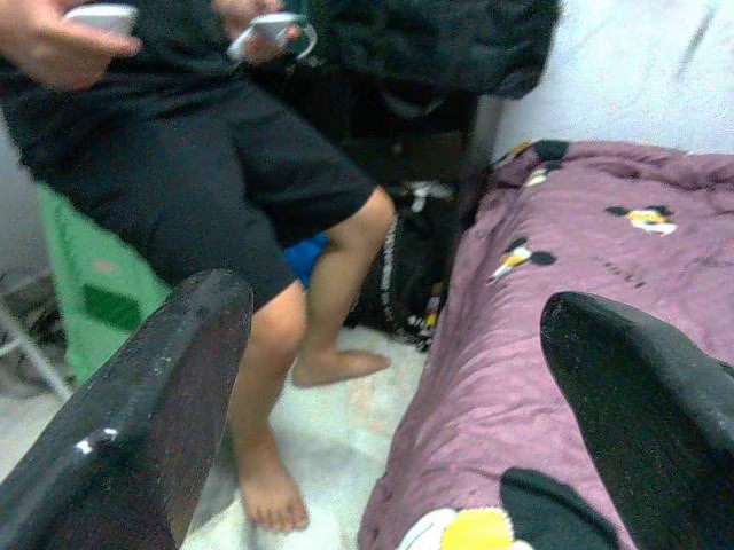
How do the spot at 467,462 and the spot at 621,217 compare, which is closer to the camera? the spot at 467,462
Going by depth from the camera, is the spot at 169,134 the nearer one relative to the spot at 532,273? (Y/N) Y
How far back from the lens is the spot at 162,468? 62 mm
Distance of the spot at 665,337 from the lens? 73 mm
